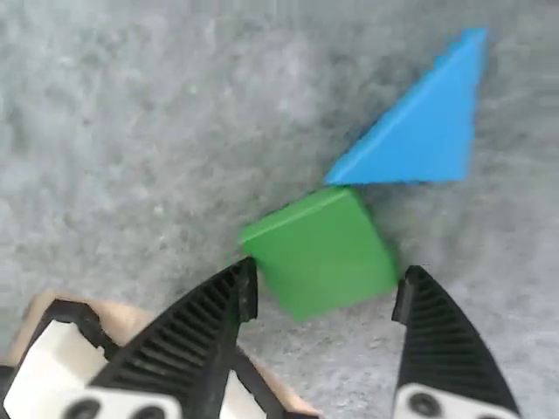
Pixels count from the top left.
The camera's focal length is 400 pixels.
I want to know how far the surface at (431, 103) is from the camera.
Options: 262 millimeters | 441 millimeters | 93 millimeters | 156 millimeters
93 millimeters
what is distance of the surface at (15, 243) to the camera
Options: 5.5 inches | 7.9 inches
5.5 inches
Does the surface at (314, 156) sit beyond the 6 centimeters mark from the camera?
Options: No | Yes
Yes
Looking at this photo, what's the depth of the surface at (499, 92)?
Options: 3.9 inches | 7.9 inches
3.9 inches
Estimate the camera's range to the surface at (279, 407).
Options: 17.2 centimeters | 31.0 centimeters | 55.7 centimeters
17.2 centimeters
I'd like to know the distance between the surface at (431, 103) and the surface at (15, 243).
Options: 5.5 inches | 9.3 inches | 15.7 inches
5.5 inches
